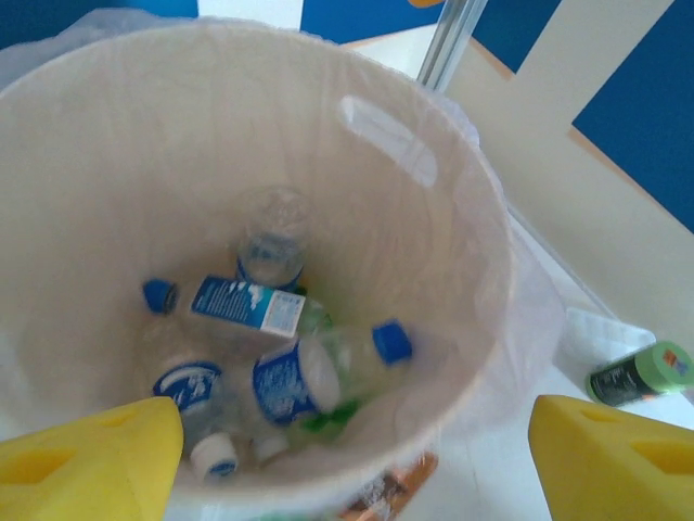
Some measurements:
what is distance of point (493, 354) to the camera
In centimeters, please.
Roughly 17.7 cm from the viewpoint.
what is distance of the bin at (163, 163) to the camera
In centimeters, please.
Roughly 31.0 cm from the viewpoint.
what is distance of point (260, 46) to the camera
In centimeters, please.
Roughly 27.2 cm from the viewpoint.
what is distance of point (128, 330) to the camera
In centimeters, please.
Roughly 35.9 cm from the viewpoint.
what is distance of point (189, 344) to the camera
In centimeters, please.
Roughly 39.5 cm from the viewpoint.
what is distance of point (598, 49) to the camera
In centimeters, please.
Roughly 52.2 cm from the viewpoint.
